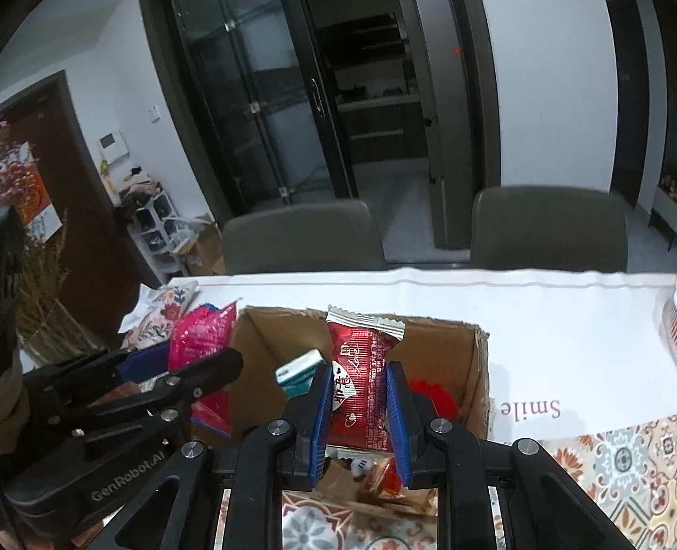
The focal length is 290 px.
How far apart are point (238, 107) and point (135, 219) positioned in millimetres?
960

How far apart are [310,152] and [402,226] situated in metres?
0.946

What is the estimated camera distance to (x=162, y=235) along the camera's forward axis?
158.3cm

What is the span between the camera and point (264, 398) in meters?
0.310

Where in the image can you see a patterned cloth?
[634, 452]

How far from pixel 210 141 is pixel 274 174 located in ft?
1.496

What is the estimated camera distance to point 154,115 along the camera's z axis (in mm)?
1249

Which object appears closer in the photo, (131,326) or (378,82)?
(131,326)

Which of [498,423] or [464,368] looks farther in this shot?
[498,423]

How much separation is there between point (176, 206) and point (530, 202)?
1.905m

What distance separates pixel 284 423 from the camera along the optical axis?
77 millimetres

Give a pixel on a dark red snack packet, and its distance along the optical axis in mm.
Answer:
(362, 376), 107 mm

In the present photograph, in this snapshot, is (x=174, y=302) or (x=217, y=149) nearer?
(x=174, y=302)

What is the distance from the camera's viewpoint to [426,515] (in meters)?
0.202

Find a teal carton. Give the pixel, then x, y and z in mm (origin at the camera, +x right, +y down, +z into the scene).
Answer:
[301, 371], at (-37, 95, 273)

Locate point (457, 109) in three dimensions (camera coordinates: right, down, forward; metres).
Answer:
(0.541, -0.798, 1.128)

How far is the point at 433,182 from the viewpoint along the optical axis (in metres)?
1.453

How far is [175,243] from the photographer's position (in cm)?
160.5

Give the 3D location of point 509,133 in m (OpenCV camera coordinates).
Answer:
(0.679, -0.595, 0.927)

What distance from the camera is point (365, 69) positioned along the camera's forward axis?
2.731 meters
